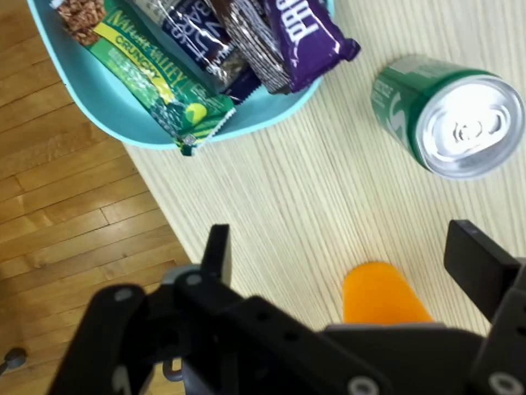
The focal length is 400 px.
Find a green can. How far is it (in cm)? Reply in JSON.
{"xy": [448, 108], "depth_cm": 20.3}
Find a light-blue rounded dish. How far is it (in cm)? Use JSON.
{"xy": [107, 103], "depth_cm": 29.5}
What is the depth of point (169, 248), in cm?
131.3
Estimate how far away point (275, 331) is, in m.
0.09
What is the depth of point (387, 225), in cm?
34.1
